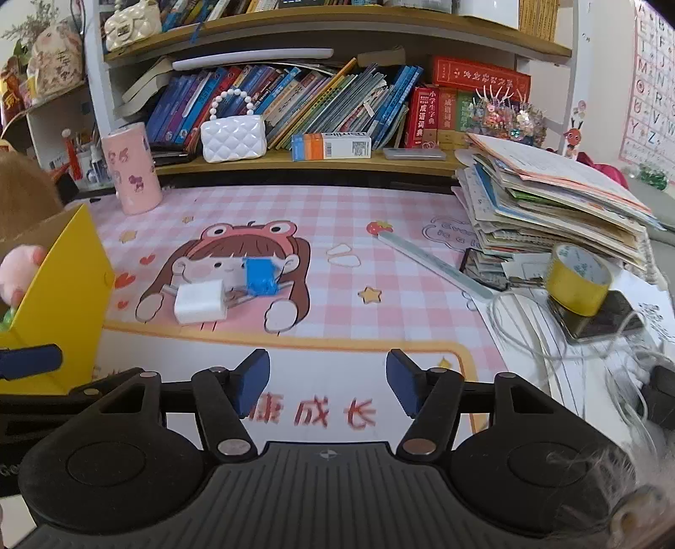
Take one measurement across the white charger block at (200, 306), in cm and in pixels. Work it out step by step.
Physical size ≈ 4.2 cm
Edge pixels: (197, 282), (202, 323)
Apparent size = √((202 - 197)² + (323 - 282)²) = 41 px
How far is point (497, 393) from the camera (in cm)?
7.3
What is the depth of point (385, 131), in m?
0.557
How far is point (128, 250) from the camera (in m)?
0.416
